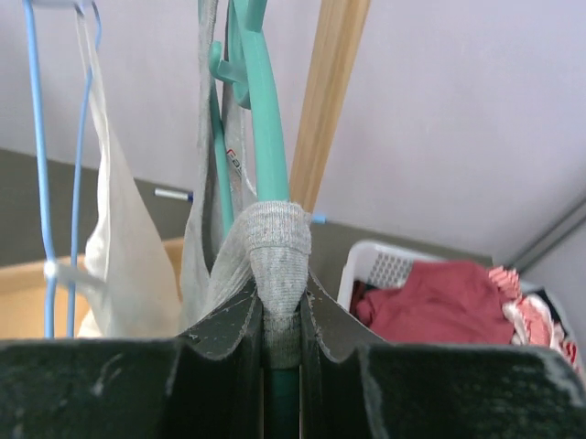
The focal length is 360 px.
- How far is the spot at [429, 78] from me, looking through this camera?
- 491 mm.
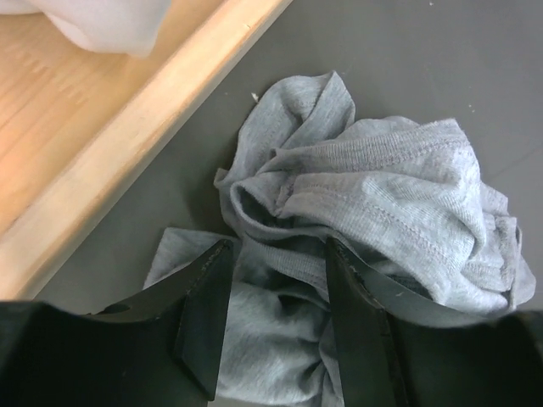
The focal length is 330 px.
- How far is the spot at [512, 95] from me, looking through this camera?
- 283 mm.
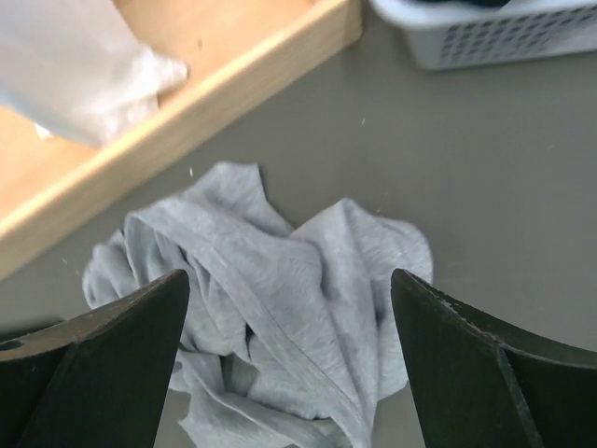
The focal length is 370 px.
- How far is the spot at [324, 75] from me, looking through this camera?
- 343 mm.
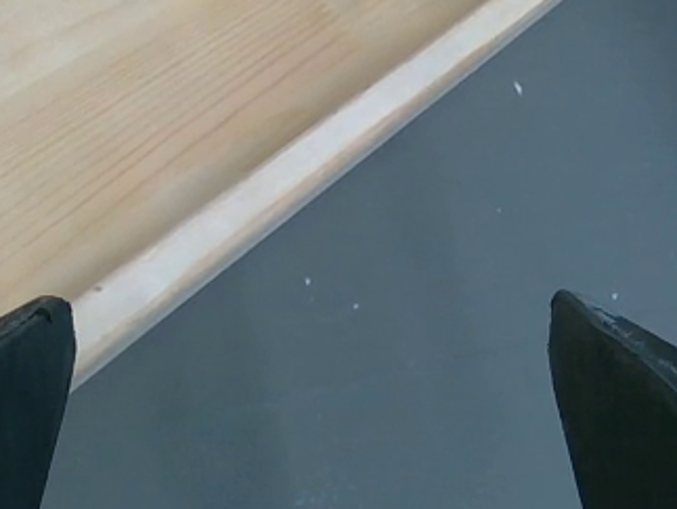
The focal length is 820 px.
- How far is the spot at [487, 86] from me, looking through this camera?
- 384 mm.
